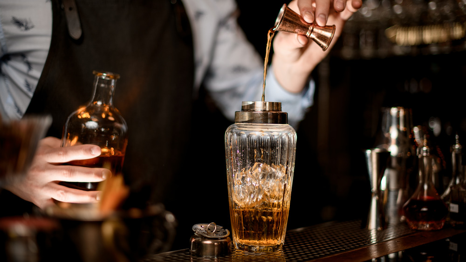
Prompt: What's your best estimate of how long the metal shaker lid seen at (261, 113) is?
Options: 7 cm | 12 cm | 19 cm | 32 cm
Response: 7 cm

Prompt: How long is the copper jigger physically?
Options: 2 cm | 4 cm | 8 cm | 16 cm
Response: 8 cm

